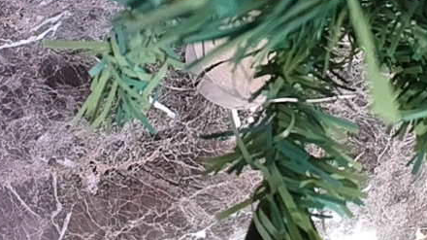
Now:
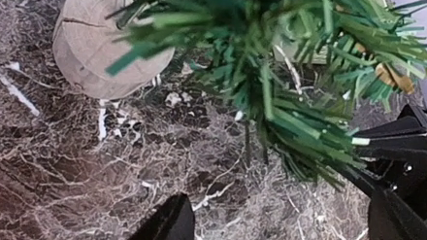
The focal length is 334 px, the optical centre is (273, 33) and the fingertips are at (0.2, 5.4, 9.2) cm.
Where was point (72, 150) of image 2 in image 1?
[210, 143]
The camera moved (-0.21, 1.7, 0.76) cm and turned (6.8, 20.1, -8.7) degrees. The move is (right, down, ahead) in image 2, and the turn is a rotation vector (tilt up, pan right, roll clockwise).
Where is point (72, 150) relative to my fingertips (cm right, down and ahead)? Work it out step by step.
Match in image 1: (210, 143)
Lens distortion: too large to triangulate
Depth by eye ≈ 21.0 cm
Right of the camera ≈ -15.3 cm
Down from the camera ≈ 8.8 cm
Offset = (right, down, depth) - fingertips = (-15.3, 8.8, 21.0) - (0.2, 5.4, 9.2) = (-15.5, 3.4, 11.8) cm
Would closing now pinch that exact spot? no
